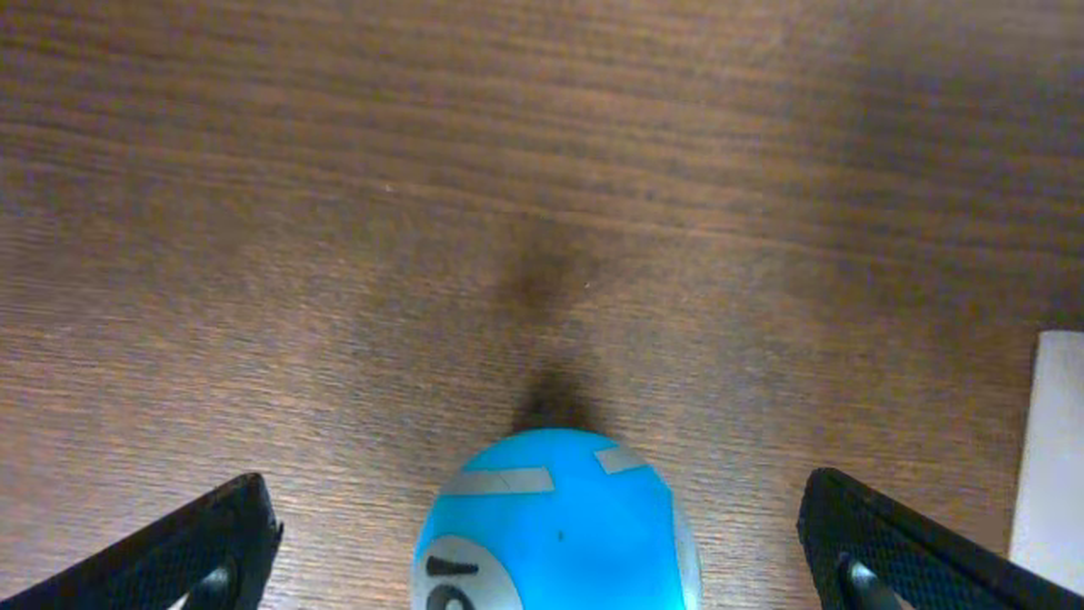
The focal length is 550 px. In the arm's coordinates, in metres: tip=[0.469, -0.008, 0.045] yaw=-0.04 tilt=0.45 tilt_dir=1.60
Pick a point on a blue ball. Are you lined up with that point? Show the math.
Blue ball: at (559, 526)
Where the gripper would land: (540, 489)
Gap right in the image ≈ 0.004 m
Gap up in the image ≈ -0.005 m
Image right, in the arm's axes = (cos(yaw), sin(yaw)) = (cos(-0.04), sin(-0.04)) = (0.999, -0.040)
Image up, in the arm's axes = (-sin(yaw), cos(yaw)) = (0.040, 0.999)
Move = gap right × image right + gap up × image up = 0.004 × (0.999, -0.040) + (-0.005) × (0.040, 0.999) = (0.004, -0.005) m
Goal = tip + move = (0.469, -0.008) + (0.004, -0.005) = (0.473, -0.013) m
Length of the move = √(0.004² + (-0.005)²) = 0.006 m
Lined up (within 0.02 m)? 0.006 < 0.02, so yes
